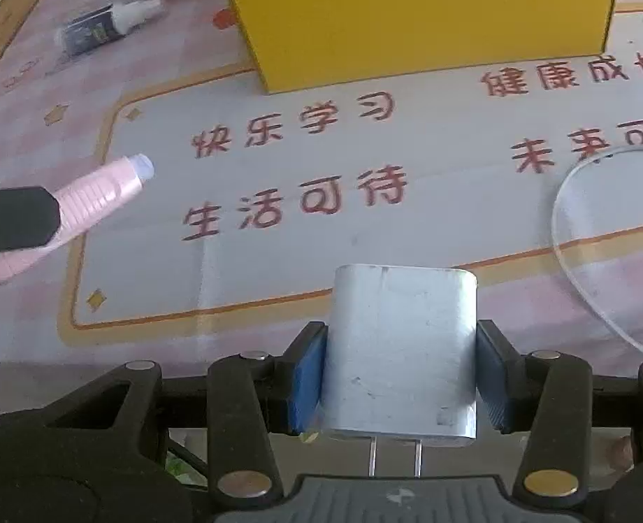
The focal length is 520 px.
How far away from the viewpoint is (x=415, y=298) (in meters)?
0.14

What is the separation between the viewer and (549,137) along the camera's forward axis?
0.28 metres

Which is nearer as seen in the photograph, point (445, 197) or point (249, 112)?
point (445, 197)

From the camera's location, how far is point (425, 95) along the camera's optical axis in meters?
0.32

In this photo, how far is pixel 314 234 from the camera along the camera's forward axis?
0.940 feet

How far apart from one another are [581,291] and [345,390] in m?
0.16

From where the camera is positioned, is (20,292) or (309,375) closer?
(309,375)

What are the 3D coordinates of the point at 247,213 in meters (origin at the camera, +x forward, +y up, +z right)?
(0.304, 0.027, -0.043)

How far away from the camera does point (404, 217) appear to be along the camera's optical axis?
10.97 inches

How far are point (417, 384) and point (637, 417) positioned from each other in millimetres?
58

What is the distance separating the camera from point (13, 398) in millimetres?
331

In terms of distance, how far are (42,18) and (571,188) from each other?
612 mm

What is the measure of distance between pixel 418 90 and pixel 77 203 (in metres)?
0.24

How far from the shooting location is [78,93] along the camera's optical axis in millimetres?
415

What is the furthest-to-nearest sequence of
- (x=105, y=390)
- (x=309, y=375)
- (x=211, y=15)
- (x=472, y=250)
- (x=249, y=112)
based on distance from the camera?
(x=211, y=15) → (x=249, y=112) → (x=472, y=250) → (x=309, y=375) → (x=105, y=390)

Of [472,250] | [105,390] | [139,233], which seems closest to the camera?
[105,390]

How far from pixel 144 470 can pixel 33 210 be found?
0.369ft

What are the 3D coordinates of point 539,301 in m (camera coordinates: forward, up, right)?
(0.239, -0.021, 0.105)

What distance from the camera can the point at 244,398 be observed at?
0.09 m

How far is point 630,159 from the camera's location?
0.857 feet

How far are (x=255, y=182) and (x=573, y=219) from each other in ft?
0.61

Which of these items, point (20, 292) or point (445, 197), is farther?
point (20, 292)

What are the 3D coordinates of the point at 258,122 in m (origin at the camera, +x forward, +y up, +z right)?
(0.339, 0.092, -0.044)
